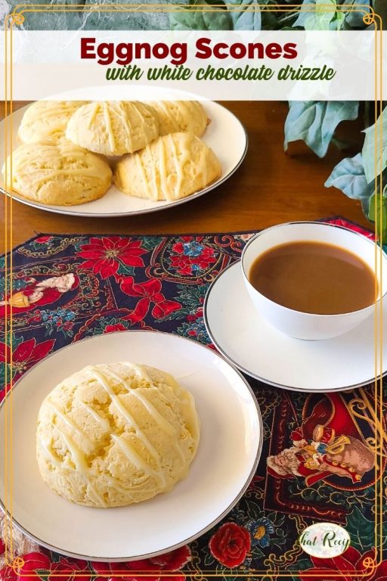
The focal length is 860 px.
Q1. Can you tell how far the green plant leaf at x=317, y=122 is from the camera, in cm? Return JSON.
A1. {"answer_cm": 74.1}

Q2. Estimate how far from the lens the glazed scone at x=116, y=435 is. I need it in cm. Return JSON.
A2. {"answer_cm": 47.5}

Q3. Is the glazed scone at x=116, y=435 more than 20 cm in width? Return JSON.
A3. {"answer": false}

